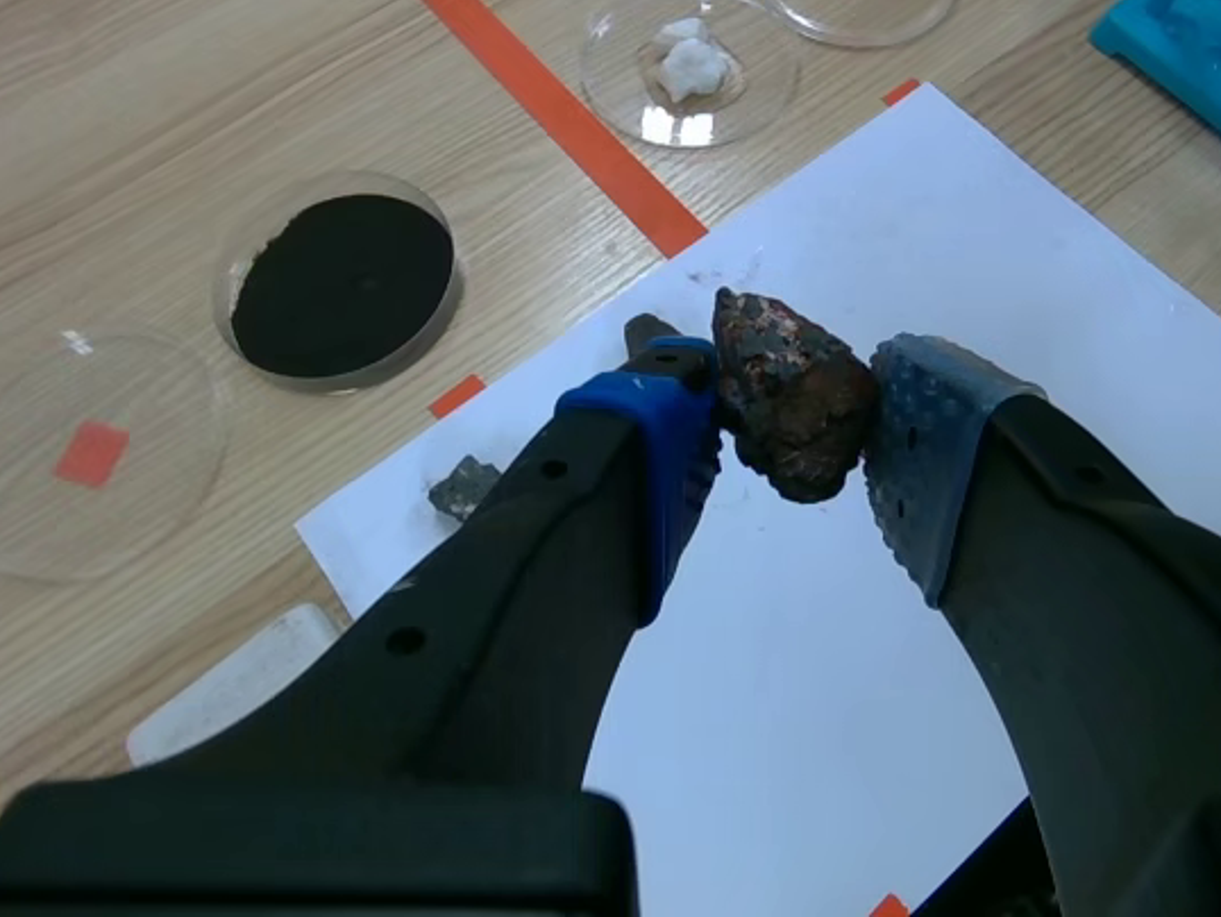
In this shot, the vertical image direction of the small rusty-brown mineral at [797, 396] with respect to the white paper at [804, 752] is up.
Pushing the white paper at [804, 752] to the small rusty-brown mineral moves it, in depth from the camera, closer
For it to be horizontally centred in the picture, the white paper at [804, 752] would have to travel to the left.
